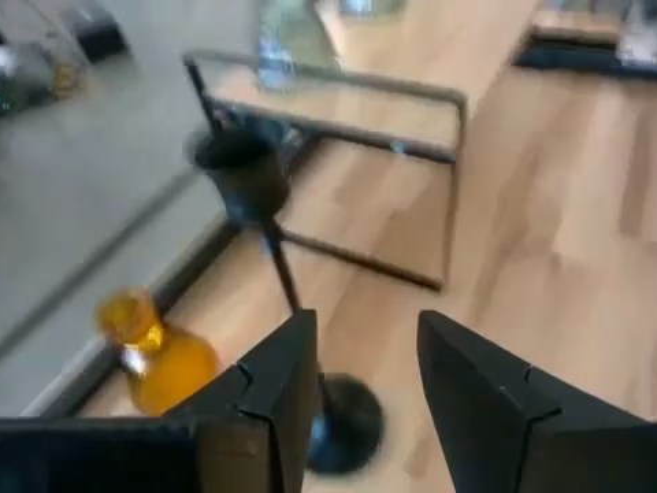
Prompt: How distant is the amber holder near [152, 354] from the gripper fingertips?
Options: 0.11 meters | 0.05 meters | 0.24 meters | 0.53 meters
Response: 0.24 meters

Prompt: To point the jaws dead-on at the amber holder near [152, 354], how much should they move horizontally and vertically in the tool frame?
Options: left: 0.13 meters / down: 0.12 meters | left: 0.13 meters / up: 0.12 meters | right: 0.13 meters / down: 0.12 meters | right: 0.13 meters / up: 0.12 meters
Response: left: 0.13 meters / down: 0.12 meters

